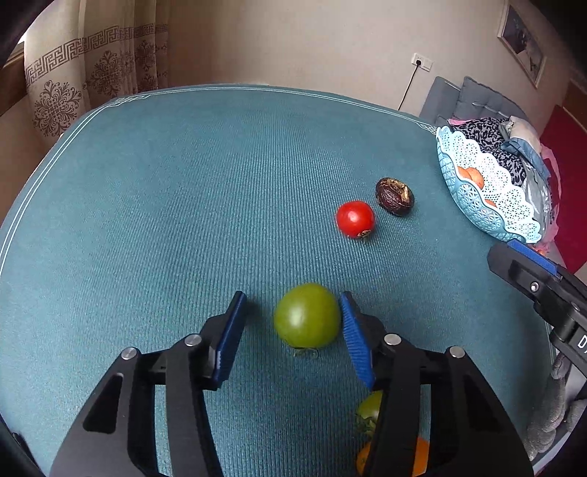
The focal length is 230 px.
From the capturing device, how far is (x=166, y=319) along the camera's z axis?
11.2 centimetres

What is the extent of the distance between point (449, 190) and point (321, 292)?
0.884ft

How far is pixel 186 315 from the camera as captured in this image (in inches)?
4.57

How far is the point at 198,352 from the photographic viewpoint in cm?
7.1

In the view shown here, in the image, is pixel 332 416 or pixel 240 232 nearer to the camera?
pixel 332 416

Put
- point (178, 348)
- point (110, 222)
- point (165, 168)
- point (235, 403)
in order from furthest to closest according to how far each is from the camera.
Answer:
1. point (165, 168)
2. point (110, 222)
3. point (235, 403)
4. point (178, 348)

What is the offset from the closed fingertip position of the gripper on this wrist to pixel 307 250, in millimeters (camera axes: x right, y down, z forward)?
(12, -28, 28)

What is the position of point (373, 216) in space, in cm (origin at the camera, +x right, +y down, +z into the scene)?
(6.2, -1.9, 16.2)

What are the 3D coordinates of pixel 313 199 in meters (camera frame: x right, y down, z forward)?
(0.019, -0.035, 0.189)

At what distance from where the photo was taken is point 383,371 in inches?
2.53

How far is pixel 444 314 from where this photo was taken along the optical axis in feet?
0.481

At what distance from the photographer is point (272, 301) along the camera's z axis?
0.435 feet

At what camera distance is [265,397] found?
100 mm

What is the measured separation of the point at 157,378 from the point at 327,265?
125mm

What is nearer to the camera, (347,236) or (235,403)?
(235,403)

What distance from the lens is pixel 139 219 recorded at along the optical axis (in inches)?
5.62

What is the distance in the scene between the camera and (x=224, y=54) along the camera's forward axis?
2.872 ft

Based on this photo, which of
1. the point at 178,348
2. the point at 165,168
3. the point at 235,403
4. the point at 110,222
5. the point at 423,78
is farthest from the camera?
the point at 423,78

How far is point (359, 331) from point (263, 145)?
0.201m

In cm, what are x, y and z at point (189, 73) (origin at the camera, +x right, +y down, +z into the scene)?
(-57.1, -94.1, 91.5)

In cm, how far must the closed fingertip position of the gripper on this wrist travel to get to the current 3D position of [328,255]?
4.6

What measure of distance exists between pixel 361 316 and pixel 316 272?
2.27 inches

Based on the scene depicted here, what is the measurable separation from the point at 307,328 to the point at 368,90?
5.134 ft

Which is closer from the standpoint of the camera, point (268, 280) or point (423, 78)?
point (268, 280)

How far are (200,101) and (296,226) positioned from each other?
27.0 cm

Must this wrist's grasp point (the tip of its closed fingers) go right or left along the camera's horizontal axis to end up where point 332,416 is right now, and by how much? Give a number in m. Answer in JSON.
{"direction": "right", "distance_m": 0.024}

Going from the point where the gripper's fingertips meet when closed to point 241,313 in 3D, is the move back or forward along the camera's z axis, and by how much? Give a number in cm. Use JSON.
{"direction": "back", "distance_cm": 2.4}
